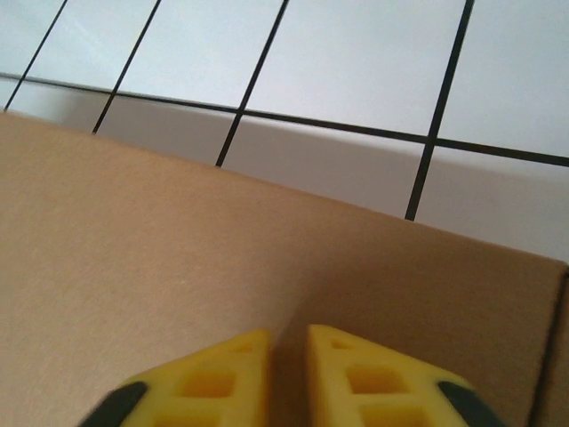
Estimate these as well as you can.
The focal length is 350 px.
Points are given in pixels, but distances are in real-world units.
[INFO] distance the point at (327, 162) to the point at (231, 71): 0.086 m
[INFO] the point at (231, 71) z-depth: 0.203 m
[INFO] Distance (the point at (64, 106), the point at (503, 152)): 0.268 m
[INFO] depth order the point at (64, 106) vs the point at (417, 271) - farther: the point at (64, 106)
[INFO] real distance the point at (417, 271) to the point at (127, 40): 0.247 m
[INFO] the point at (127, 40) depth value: 0.242 m
